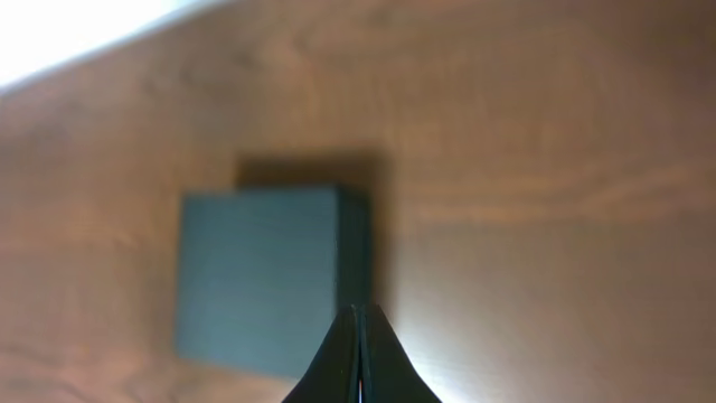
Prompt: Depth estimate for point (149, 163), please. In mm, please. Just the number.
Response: 561

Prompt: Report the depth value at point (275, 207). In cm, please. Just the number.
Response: 35.7

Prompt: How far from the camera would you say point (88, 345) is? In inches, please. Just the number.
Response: 22.9

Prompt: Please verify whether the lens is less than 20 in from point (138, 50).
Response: no

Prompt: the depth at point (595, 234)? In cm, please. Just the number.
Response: 31.7

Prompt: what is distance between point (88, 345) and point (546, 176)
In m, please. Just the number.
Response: 0.706

